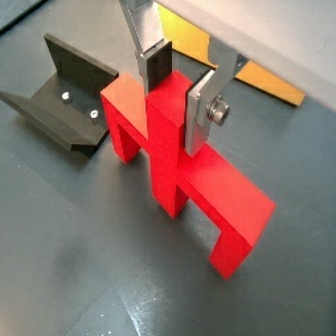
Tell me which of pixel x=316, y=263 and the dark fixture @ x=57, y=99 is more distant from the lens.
dark fixture @ x=57, y=99
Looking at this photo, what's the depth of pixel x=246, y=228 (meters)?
0.136
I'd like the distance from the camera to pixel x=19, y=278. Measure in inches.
7.5
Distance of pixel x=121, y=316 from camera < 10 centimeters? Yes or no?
no
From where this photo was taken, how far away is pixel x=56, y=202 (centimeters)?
22.2
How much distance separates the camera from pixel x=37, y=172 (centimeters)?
23.8
